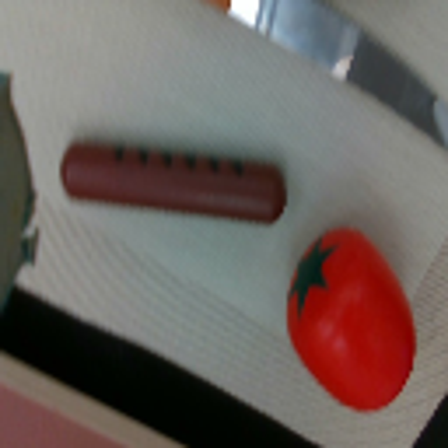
Scanning upward from the bottom edge of the image, which of the round red tomato at (355, 320) or the dark brown sausage do you hit last? Return JSON.
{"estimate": "the dark brown sausage"}
If the image were rotated by two quarter turns, would the round red tomato at (355, 320) sit on the right or left? Return JSON.
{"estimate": "left"}
Which direction, left or right in the image, do you nudge the round red tomato at (355, 320) to move it nearer the dark brown sausage? Return JSON.
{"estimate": "left"}
Suppose a haze effect is added that grows stronger toward the top of the picture; which of the dark brown sausage or the round red tomato at (355, 320) looks hazier? Return JSON.
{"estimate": "the dark brown sausage"}
